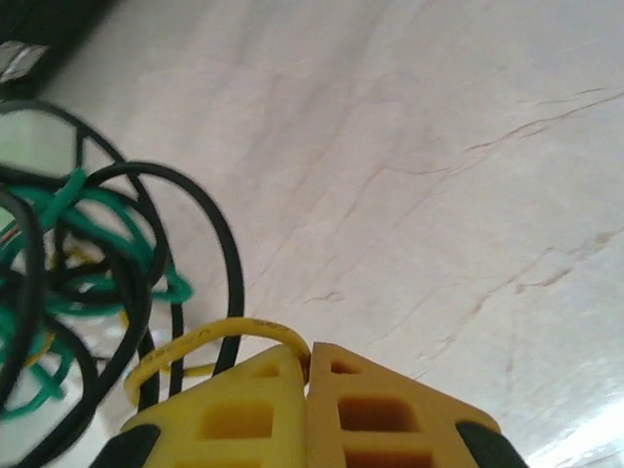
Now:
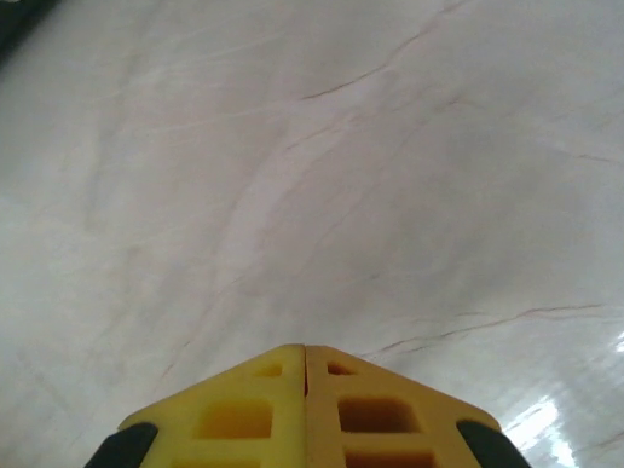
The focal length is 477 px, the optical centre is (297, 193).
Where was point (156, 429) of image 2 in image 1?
on the gripper
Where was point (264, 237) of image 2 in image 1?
[401, 46]
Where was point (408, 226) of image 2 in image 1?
[537, 17]
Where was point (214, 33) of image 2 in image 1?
out of view
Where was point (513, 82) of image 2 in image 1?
out of view
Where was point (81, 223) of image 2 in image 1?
[233, 59]
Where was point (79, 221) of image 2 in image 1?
[231, 58]
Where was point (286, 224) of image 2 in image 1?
[422, 31]
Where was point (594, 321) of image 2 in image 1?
out of view
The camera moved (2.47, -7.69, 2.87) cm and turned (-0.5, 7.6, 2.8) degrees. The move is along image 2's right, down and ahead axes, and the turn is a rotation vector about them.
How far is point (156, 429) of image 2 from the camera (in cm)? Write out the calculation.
Match in image 1: it moves with the camera, so can't triangulate
Depth by eye ≈ 6.3 cm
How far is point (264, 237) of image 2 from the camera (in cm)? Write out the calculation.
Match in image 1: (401, 46)
Lens distortion: small
Without the rotation = (401, 46) rotated by (0.5, -7.6, -2.8) degrees = (329, 41)
Shift in y = 41 − 237 = -196 px
Pixels from centre = 41 − 193 = -152 px
Depth = (focal length × move down − pixels from centre × move ahead) / shift = (477 × (-7.69) − (-152) × 2.87) / (-196) = (-3668.13 − (-436.24)) / (-196) = -3231.89 / (-196) = 16.5 cm
